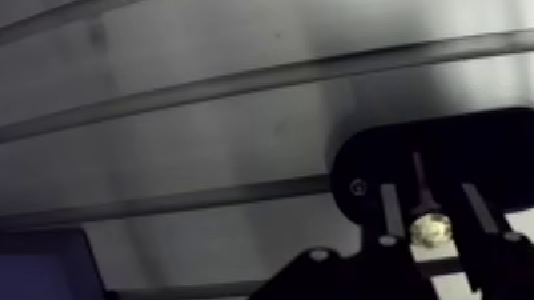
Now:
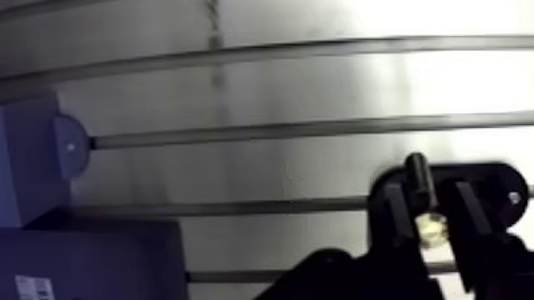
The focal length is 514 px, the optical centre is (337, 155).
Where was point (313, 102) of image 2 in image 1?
[225, 46]
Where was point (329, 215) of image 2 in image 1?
[275, 204]
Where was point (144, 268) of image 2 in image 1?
[58, 289]
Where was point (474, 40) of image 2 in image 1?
out of view
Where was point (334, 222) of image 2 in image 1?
[284, 213]
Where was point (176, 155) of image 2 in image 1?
[66, 143]
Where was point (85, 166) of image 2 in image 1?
out of view
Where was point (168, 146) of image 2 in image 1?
[55, 132]
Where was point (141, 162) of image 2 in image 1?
[31, 157]
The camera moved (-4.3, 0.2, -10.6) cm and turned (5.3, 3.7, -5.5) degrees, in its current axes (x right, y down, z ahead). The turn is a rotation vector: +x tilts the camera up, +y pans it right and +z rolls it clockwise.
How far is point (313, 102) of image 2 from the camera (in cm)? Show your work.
Match in image 1: (225, 46)
Lens distortion: small
Corrected for the turn = (225, 46) rotated by (-5.3, -3.7, 5.5) degrees = (201, 82)
Shift in x = 201 - 313 = -112 px
Pixels from centre = 201 - 337 = -136 px
Depth = (focal length * move right - pixels from centre * move ahead) / shift = (514 * (-4.3) - (-136) * (-10.6)) / (-112) = (-2210.2 - 1441.6) / (-112) = -3651.8 / (-112) = 32.6 cm
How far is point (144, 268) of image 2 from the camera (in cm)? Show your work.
Match in image 1: (58, 289)
Lens distortion: too large to triangulate
Estimated depth ~ 33.6 cm
